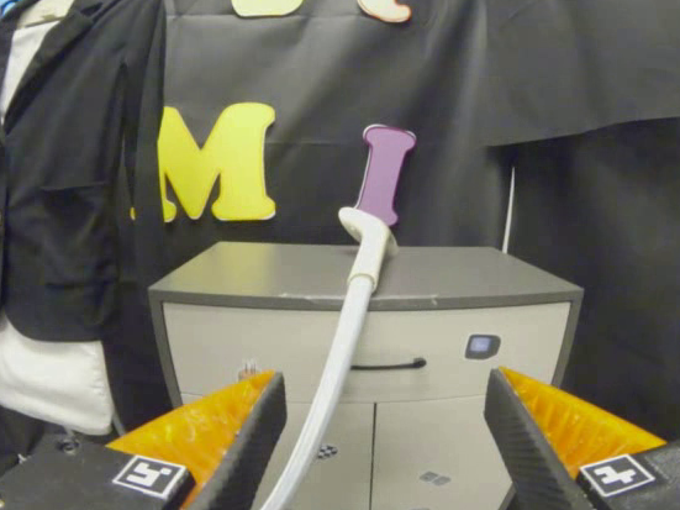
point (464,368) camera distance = 46 cm
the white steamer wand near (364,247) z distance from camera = 49 cm
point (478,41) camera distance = 86 cm
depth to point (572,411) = 10 cm
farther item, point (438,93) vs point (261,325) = Point (438,93)
